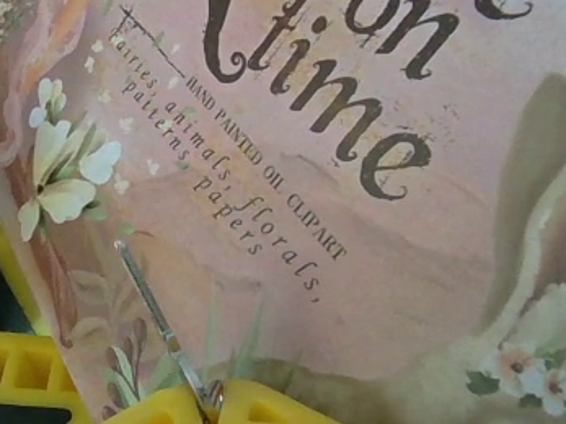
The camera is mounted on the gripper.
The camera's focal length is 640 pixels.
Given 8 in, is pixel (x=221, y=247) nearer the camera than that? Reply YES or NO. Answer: YES.
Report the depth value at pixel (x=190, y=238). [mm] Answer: ~111 mm.
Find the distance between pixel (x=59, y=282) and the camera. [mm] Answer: ~127 mm.
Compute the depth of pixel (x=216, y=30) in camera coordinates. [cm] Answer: ~11.4 cm.
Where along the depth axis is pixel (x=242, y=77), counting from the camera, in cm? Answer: ~10.9 cm.
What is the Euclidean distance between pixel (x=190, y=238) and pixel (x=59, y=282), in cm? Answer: ~3.6 cm.
